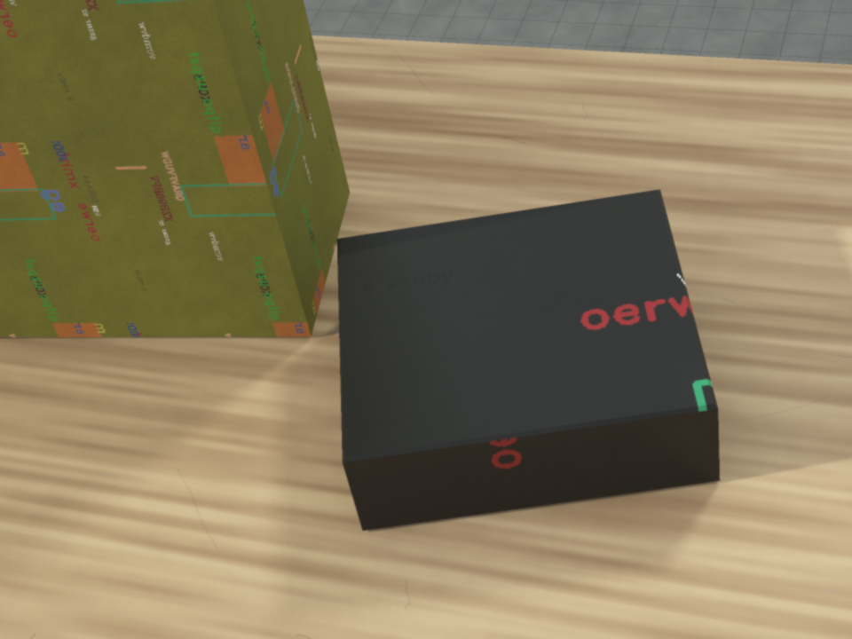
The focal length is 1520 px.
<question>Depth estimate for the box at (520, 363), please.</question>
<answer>34cm</answer>
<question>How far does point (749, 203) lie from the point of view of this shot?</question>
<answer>40cm</answer>
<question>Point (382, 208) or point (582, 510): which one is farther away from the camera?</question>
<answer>Point (382, 208)</answer>
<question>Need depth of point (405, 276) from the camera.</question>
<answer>36cm</answer>
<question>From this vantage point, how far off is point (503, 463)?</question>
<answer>33cm</answer>
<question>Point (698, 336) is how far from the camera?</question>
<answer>34cm</answer>
